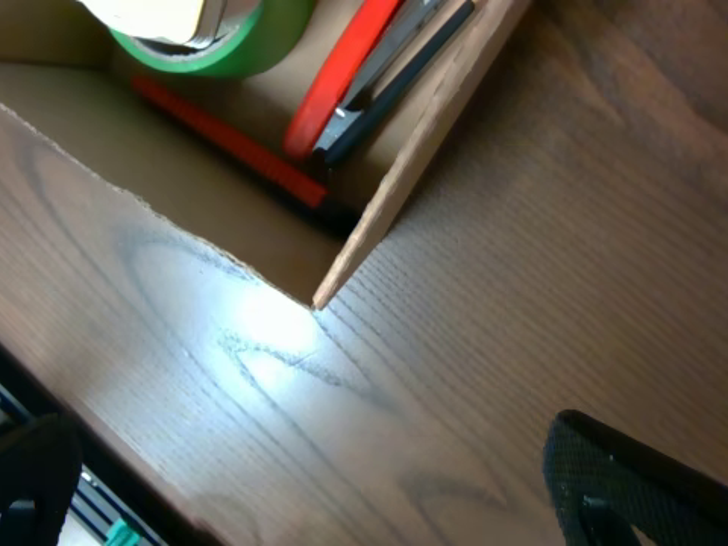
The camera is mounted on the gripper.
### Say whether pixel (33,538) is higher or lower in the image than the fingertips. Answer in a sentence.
In the image, pixel (33,538) appears lower than the fingertips.

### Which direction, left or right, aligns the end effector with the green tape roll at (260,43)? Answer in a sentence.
The green tape roll at (260,43) lies to the gripper's left.

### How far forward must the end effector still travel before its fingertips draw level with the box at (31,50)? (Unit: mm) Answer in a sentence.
The forward offset of the box at (31,50) from the gripper's fingertips along the approach axis is 182 millimetres.

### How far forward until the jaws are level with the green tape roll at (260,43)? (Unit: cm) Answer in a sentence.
The approach depth from the fingertips to the green tape roll at (260,43) is about 16.4 centimetres.

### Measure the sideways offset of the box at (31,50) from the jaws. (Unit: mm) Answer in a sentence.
To be in line with the box at (31,50), the fingertips should slide 133 millimetres left.

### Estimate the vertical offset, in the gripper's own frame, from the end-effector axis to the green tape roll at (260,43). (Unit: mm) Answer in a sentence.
The up/down offset of the green tape roll at (260,43) from the tool axis, in gripper coordinates, is 73 millimetres up.

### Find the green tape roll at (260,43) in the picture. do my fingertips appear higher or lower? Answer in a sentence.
In the picture, the fingertips appear lower than the green tape roll at (260,43).

